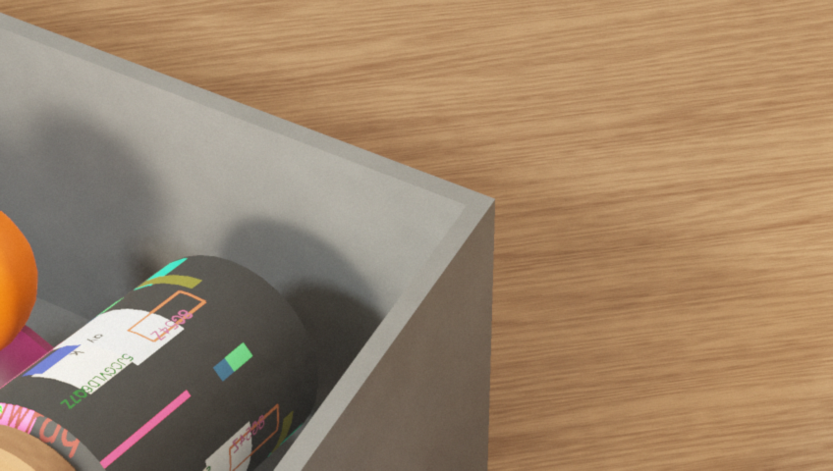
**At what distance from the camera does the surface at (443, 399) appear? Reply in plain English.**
The distance between the lens and the surface at (443, 399) is 27.7 inches.

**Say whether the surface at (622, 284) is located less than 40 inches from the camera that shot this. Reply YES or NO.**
YES.

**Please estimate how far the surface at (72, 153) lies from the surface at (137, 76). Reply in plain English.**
From the surface at (72, 153) to the surface at (137, 76) it is 2.7 inches.

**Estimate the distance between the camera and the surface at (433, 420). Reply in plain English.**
The distance between the camera and the surface at (433, 420) comes out to 27.6 inches.

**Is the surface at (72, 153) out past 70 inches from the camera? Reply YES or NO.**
NO.

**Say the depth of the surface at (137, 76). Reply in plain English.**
The surface at (137, 76) lies at roughly 28.4 inches from the camera.

